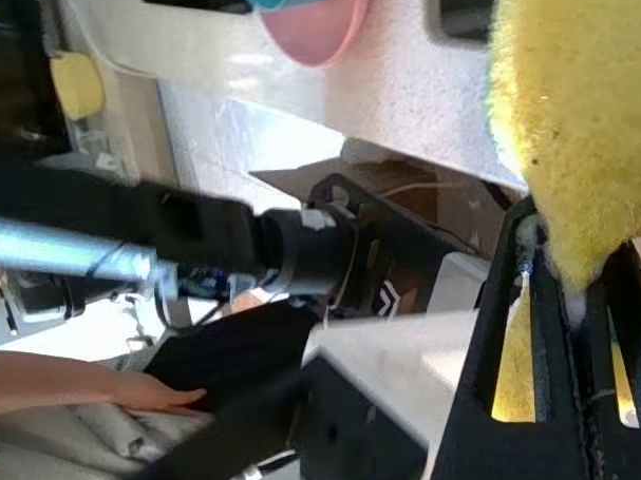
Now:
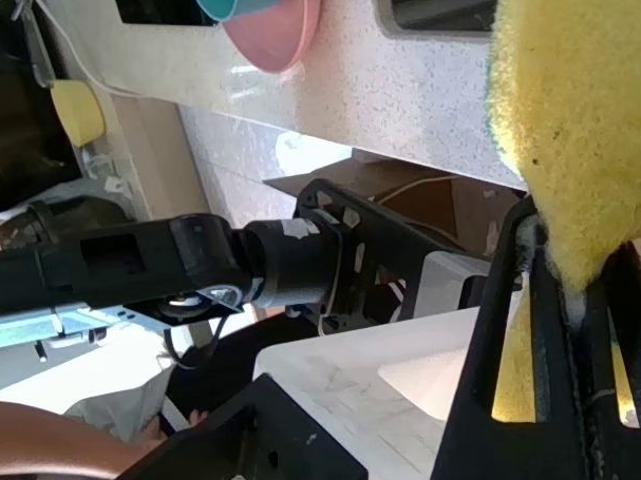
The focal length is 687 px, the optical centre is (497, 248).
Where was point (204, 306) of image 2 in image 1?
[216, 288]
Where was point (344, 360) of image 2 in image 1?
[391, 346]
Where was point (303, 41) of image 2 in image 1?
[347, 39]
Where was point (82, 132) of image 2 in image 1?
[80, 106]
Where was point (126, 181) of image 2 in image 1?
[119, 159]
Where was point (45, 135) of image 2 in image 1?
[38, 106]
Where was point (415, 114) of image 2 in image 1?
[453, 119]
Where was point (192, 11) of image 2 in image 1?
out of view
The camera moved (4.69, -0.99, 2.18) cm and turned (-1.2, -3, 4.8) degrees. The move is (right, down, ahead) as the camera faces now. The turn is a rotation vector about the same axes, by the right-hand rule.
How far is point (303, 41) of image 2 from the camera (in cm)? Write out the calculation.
In image 1: (347, 39)
Lens distortion: small
Without the rotation = (347, 39) rotated by (1.2, 3, -4.8) degrees = (366, 37)
Shift in x = 366 − 303 = 63 px
Pixels from centre = 366 − 497 = -131 px
Depth = (focal length × move right − pixels from centre × move ahead) / shift = (687 × 4.69 − (-131) × 2.18) / 63 = (3222.03 − (-285.58)) / 63 = 3507.61 / 63 = 55.7 cm
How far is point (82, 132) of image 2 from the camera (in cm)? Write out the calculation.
In image 1: (80, 106)
Lens distortion: small
Without the rotation = (80, 106) rotated by (1.2, 3, -4.8) degrees = (116, 129)
Shift in x = 116 − 82 = 34 px
Pixels from centre = 116 − 497 = -381 px
Depth = (focal length × move right − pixels from centre × move ahead) / shift = (687 × 4.69 − (-381) × 2.18) / 34 = (3222.03 − (-830.58)) / 34 = 4052.61 / 34 = 119.2 cm
